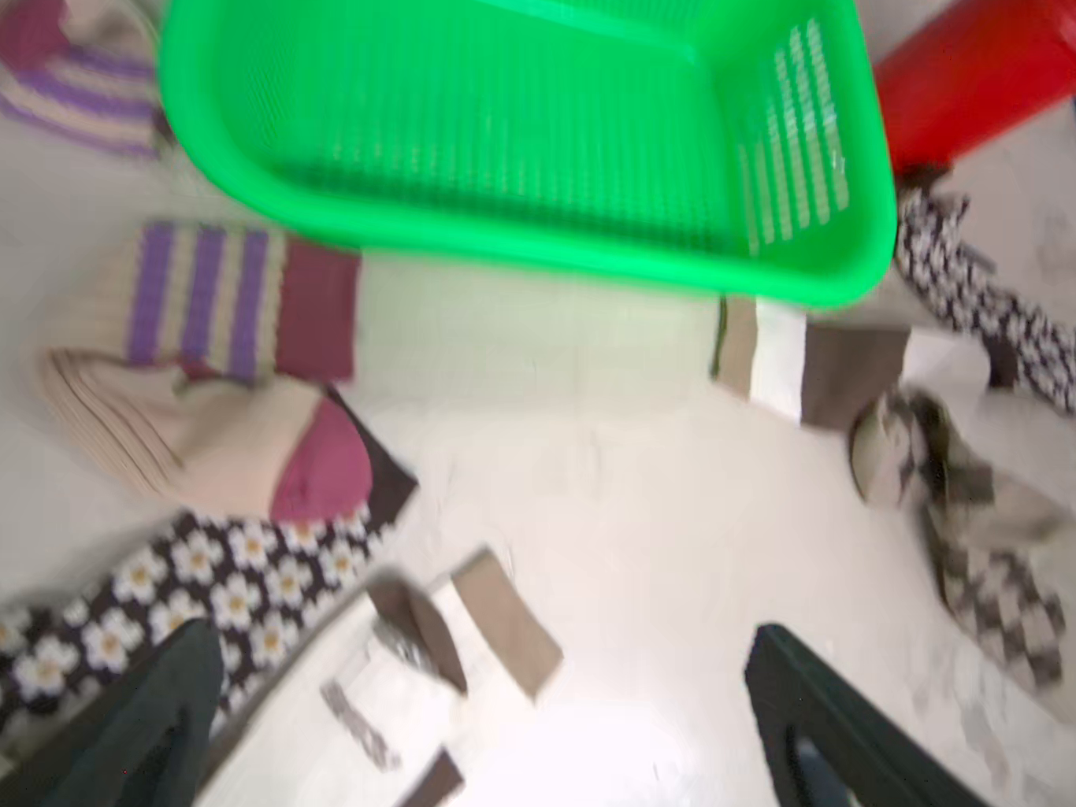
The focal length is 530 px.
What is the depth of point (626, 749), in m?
0.274
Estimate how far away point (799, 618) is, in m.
0.320
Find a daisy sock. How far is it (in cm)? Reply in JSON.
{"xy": [1067, 366], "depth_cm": 44.3}
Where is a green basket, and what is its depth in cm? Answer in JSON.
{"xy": [568, 80], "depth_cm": 37.1}
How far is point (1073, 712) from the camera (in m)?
0.358
